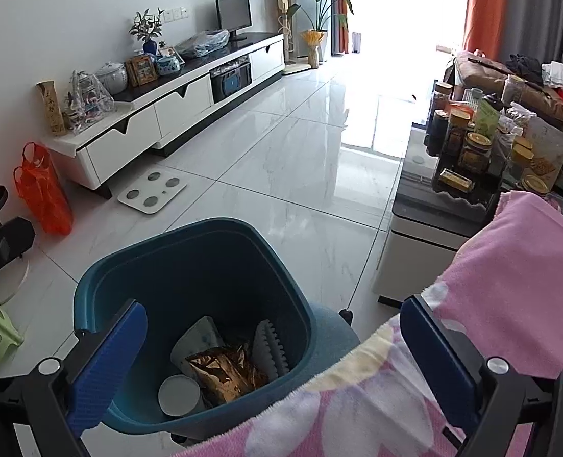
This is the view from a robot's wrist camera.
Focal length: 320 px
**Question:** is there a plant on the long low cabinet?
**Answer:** Yes, there is.

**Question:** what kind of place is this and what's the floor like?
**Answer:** It's a home living area with a shiny pale tiled floor.

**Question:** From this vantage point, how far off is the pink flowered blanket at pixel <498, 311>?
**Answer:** approximately 6.9 inches

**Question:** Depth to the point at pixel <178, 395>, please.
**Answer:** approximately 11.5 inches

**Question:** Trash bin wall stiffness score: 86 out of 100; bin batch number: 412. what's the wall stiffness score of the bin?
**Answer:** The bin's wall stiffness score is 86 out of 100.

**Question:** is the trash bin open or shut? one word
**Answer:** Open

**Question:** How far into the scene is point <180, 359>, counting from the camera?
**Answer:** approximately 13.6 inches

